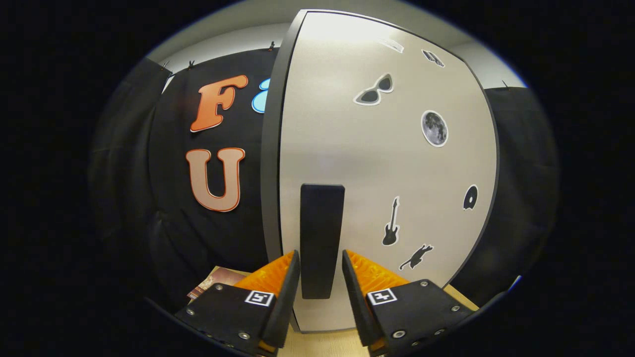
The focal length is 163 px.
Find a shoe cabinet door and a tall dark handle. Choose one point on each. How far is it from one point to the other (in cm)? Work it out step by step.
Shoe cabinet door: pixel (397, 169), depth ≈ 13.3 cm
Tall dark handle: pixel (322, 237), depth ≈ 11.5 cm
Offset in the image plane ≈ 9.0 cm
Depth offset = 13.3 − 11.5 = 1.8 cm
Straight-line distance = √(offset in the image plane² + depth offset²) = √(9.0² + 1.8²) = 9.2 cm
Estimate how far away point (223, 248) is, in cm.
52.8
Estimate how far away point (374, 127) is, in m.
0.124
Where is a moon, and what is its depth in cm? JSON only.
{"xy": [434, 128], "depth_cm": 12.8}
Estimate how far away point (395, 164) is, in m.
0.132
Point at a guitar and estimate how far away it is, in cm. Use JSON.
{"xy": [390, 227], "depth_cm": 14.6}
